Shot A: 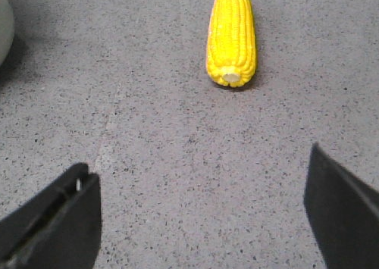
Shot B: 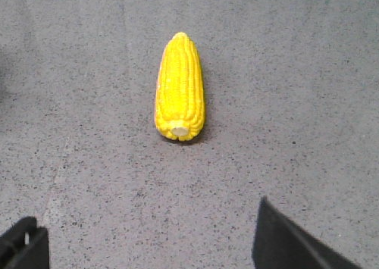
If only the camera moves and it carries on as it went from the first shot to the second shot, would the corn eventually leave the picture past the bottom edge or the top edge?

the bottom edge

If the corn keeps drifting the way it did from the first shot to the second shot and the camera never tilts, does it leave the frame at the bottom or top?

bottom

